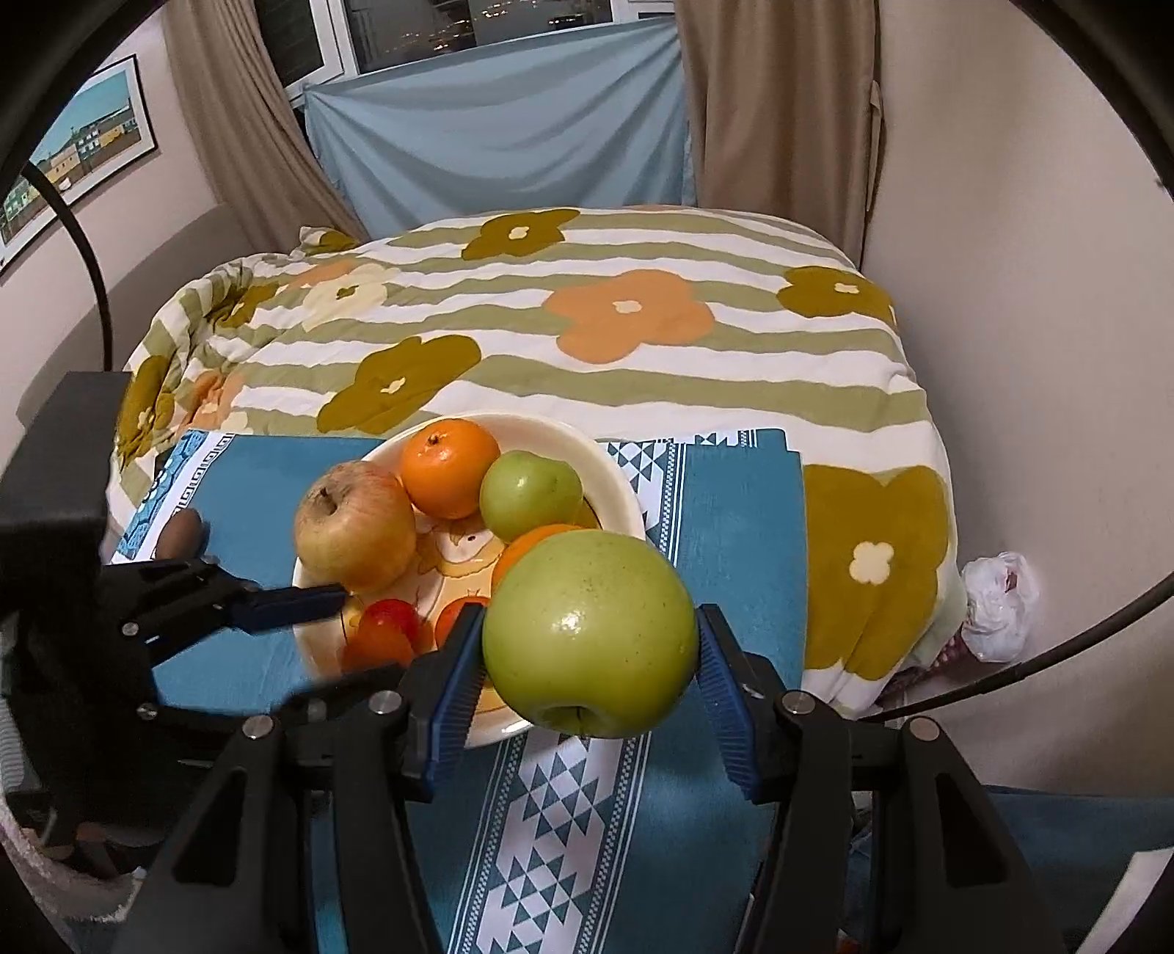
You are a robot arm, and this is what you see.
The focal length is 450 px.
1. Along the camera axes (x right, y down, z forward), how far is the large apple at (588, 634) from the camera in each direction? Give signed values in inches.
(0.0, 1.1, 3.5)
